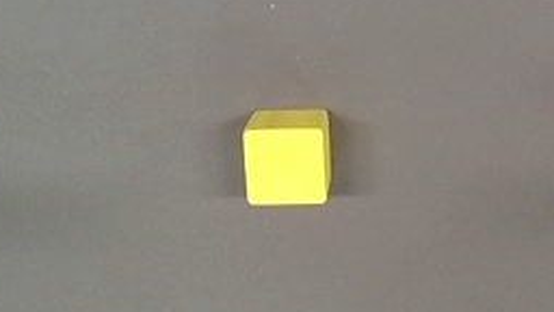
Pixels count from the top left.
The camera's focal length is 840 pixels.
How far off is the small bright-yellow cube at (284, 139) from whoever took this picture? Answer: 506 millimeters
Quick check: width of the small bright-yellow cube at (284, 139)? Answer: 51 millimeters
